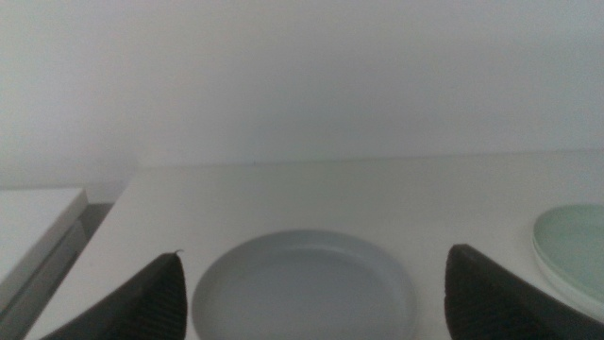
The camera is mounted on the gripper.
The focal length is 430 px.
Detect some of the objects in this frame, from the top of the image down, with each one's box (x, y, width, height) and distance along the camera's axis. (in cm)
1. light green plate: [533, 205, 71, 116], 46.4 cm
2. gray plate: [192, 230, 224, 110], 40.8 cm

